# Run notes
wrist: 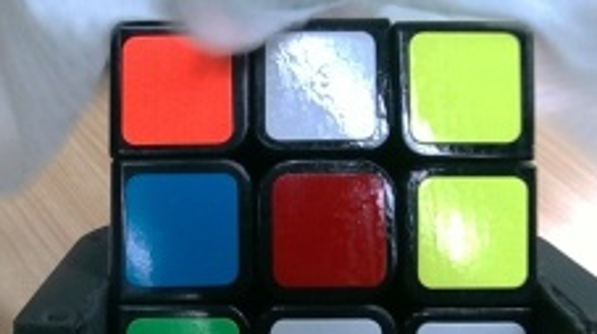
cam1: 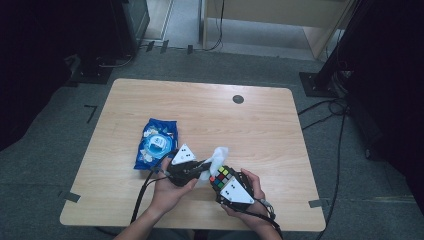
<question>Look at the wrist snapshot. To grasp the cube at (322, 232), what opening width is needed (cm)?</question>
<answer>1.6</answer>
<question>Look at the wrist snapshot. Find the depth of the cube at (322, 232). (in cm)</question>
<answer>7.8</answer>
